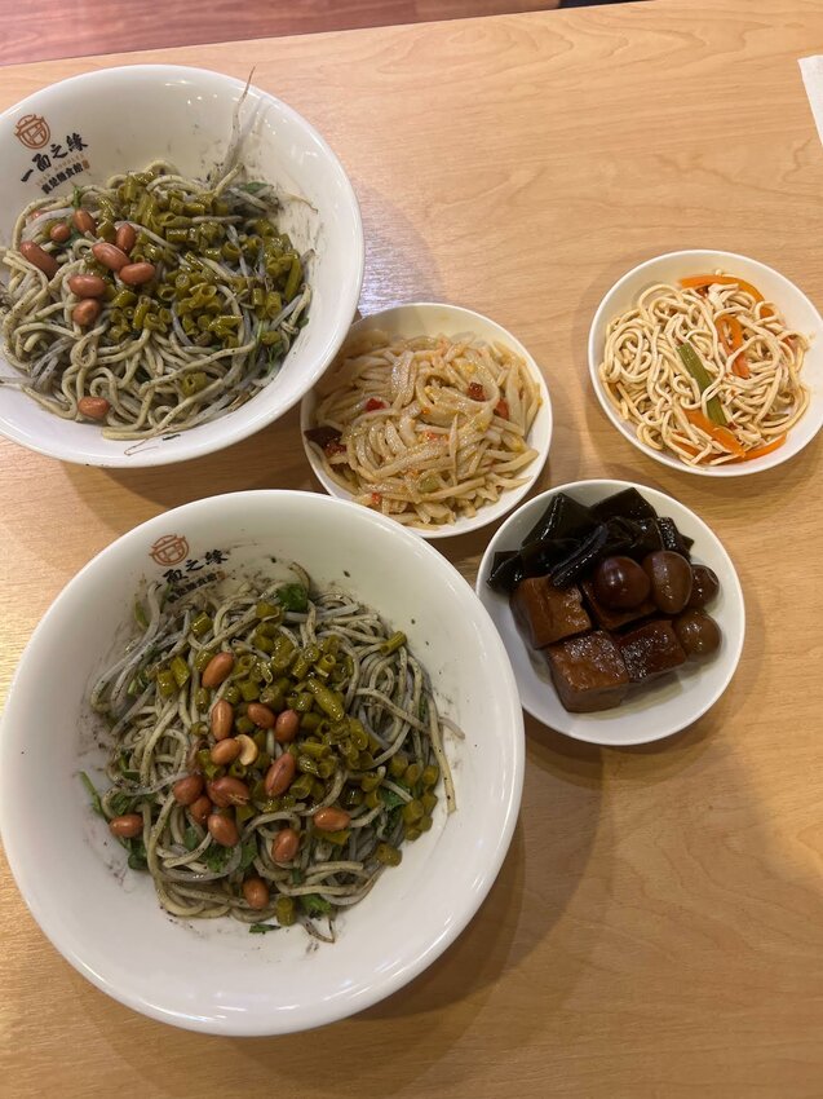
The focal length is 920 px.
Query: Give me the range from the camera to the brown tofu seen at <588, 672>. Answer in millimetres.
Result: 380 mm.
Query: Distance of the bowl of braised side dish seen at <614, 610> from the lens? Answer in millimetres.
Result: Roughly 397 mm.
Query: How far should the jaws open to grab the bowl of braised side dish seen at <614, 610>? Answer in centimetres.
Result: I'd put it at 11.8 cm.
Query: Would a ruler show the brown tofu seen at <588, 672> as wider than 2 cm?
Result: yes
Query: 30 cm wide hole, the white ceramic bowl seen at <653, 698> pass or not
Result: yes
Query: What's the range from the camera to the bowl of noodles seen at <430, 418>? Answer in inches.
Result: Its depth is about 17.5 in.
